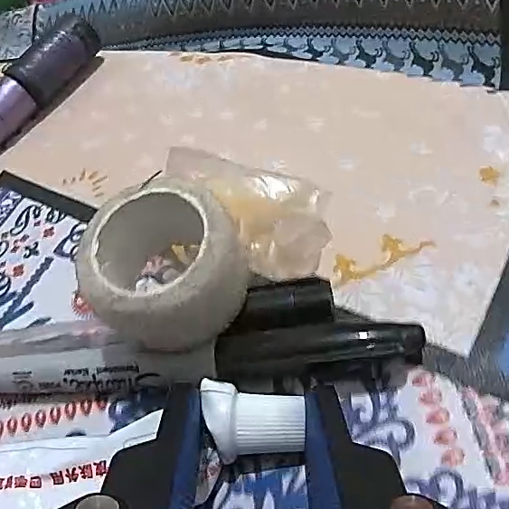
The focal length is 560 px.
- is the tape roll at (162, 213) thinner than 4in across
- Yes
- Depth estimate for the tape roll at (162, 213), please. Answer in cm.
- Around 12.6cm
